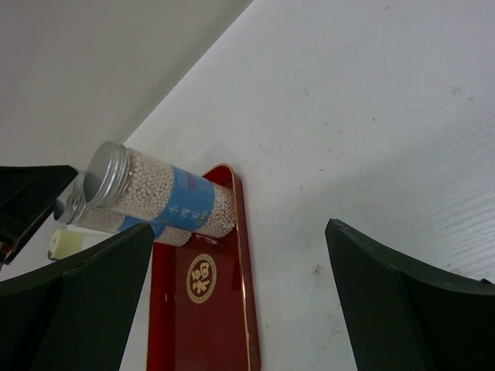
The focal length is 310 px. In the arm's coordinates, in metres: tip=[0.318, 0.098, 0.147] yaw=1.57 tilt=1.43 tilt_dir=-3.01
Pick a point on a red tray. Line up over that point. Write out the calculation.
Red tray: pixel (203, 331)
Where the gripper would land: (362, 269)
Error right in the image ≈ -0.186 m
Error up in the image ≈ -0.032 m
Image right, in the arm's axes = (cos(yaw), sin(yaw)) = (cos(1.57), sin(1.57)) = (0.001, 1.000)
Image up, in the arm's axes = (-sin(yaw), cos(yaw)) = (-1.000, 0.001)
Move = error right × image right + error up × image up = -0.186 × (0.001, 1.000) + (-0.032) × (-1.000, 0.001) = (0.032, -0.186) m
Goal = tip + move = (0.318, 0.098) + (0.032, -0.186) = (0.350, -0.088) m
Length of the move = √(0.032² + (-0.186)²) = 0.189 m
Lined up before moving (within 0.02 m)? 0.189 ≥ 0.02, so no
